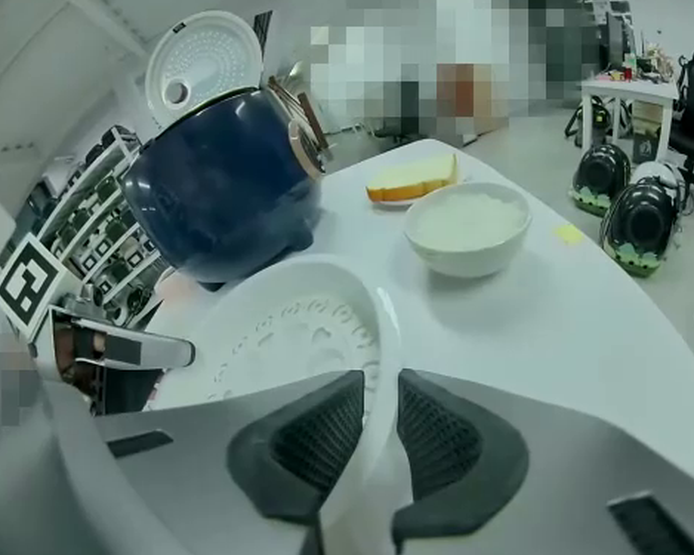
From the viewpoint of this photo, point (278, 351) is 17.7 centimetres away.
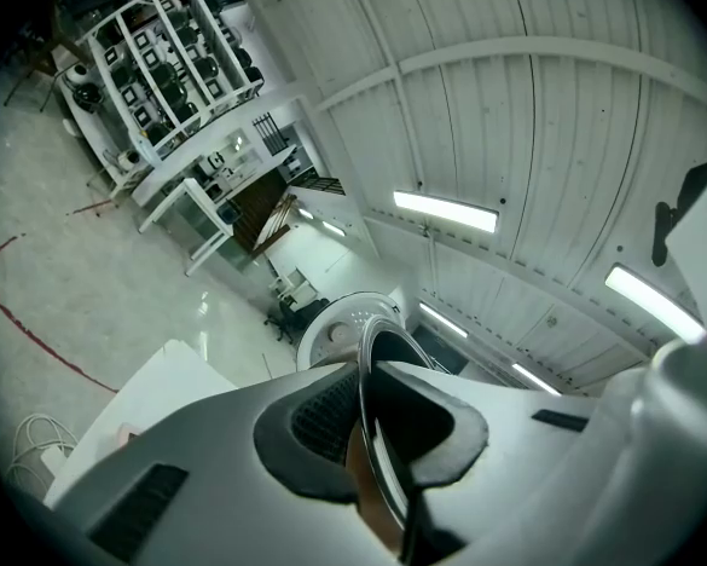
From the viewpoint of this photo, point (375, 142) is 203.0 centimetres away.
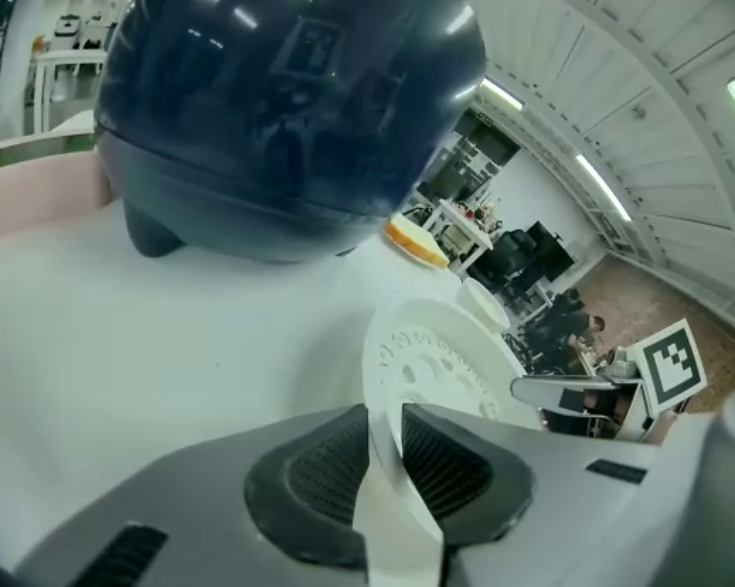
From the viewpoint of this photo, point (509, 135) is 316.5 centimetres away.
